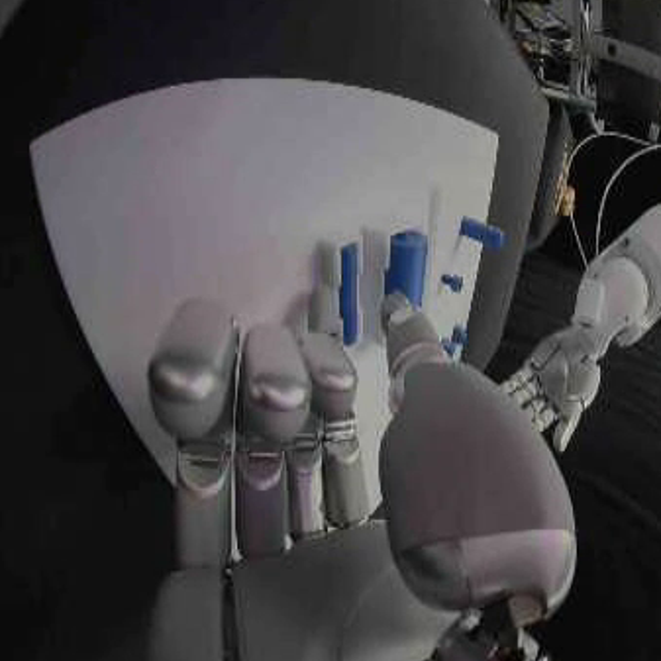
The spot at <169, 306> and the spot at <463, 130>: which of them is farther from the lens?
the spot at <463, 130>
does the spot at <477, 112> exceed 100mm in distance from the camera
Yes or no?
yes
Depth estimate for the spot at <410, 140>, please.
158mm
